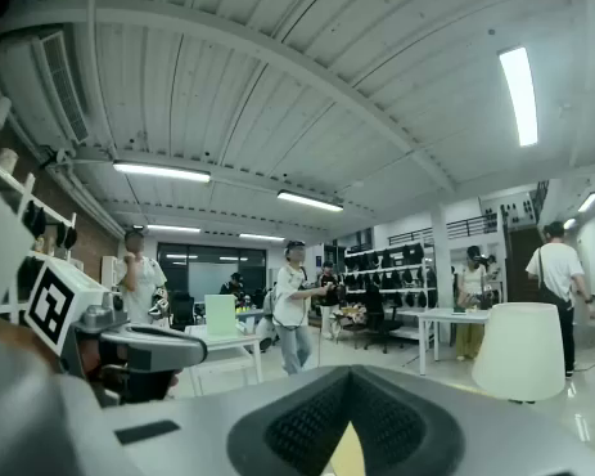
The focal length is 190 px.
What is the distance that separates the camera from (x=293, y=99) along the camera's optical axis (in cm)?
189.9

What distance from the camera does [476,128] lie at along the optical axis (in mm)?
1635

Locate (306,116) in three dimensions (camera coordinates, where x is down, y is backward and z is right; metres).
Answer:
(-1.380, -2.108, 0.046)

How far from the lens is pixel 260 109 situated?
6.703ft

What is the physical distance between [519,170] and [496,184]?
19.09 inches

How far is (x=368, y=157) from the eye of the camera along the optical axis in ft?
8.89

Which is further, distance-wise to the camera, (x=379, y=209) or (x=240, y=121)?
(x=379, y=209)

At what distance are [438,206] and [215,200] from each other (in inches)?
179.65

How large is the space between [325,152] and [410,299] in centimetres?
280.9

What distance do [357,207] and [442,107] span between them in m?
2.91

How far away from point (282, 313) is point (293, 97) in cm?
223.0

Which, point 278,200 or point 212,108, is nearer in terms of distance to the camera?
point 212,108

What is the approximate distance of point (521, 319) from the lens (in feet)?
0.65

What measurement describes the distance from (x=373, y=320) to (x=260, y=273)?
3694 mm

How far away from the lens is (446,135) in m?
1.93

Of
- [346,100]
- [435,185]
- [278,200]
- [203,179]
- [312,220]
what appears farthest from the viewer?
[312,220]

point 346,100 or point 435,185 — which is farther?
point 435,185

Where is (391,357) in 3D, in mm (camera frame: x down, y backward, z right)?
(1826, -2380, 1375)

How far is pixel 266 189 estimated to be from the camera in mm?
3419

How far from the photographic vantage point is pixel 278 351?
131.78 inches

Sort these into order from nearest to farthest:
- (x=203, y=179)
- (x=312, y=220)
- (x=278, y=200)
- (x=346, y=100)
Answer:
1. (x=346, y=100)
2. (x=203, y=179)
3. (x=278, y=200)
4. (x=312, y=220)

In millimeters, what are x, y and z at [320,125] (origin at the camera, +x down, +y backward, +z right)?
(-1351, -2224, 221)

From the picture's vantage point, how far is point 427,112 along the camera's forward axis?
1.70 m
